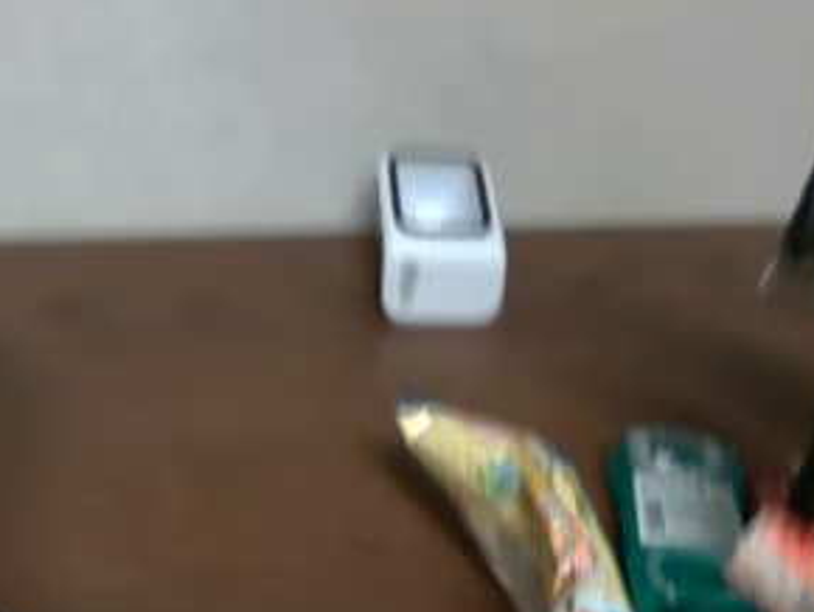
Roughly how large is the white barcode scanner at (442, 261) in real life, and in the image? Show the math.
Physical size ≈ 13.4 cm
Opposite edges: (442, 153), (442, 324)
Apparent size = 324 - 153 = 171 px
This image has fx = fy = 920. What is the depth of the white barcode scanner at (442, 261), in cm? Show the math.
Depth = focal length * physical size / apparent size = 920 * 13.4 / 171 = 72.1 cm
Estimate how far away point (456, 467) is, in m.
0.44
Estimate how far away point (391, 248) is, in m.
0.64
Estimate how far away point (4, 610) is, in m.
0.43
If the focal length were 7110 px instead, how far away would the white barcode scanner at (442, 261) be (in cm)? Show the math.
Depth = focal length * physical size / apparent size = 7110 * 13.4 / 171 = 557.2 cm
